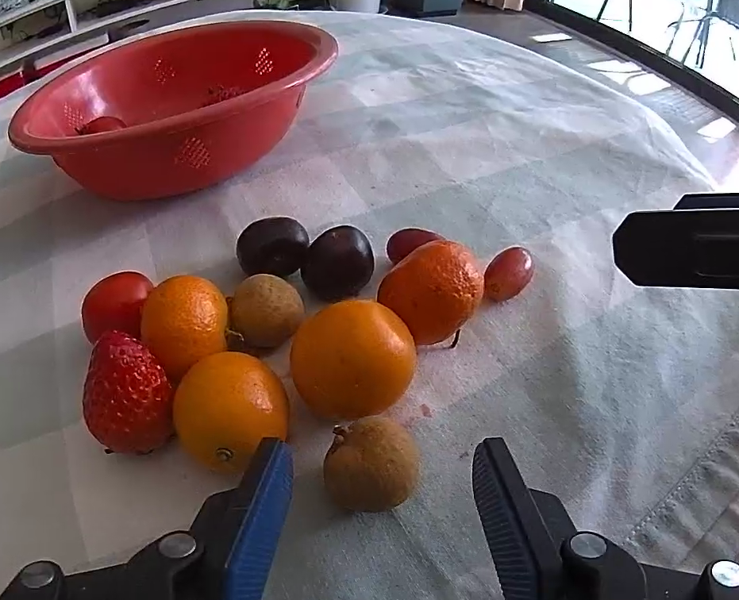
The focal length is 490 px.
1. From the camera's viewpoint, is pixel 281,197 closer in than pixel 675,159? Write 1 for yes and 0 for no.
1
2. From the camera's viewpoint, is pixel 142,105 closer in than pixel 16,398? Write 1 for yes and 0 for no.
0
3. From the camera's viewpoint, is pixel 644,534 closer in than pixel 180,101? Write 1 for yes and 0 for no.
1
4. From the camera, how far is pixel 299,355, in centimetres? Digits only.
15.7
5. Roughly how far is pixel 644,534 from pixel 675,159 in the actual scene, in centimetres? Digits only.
32.1
